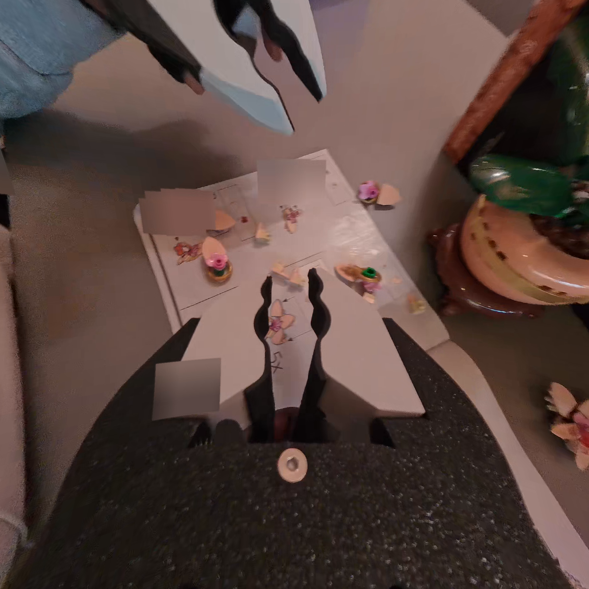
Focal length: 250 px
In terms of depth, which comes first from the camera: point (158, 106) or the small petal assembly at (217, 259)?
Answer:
the small petal assembly at (217, 259)
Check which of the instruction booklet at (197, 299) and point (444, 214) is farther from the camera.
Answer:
point (444, 214)
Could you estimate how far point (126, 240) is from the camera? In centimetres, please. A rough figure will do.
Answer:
20 centimetres
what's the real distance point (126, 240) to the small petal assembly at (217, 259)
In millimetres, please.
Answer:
82 millimetres
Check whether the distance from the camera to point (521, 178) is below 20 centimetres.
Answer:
yes
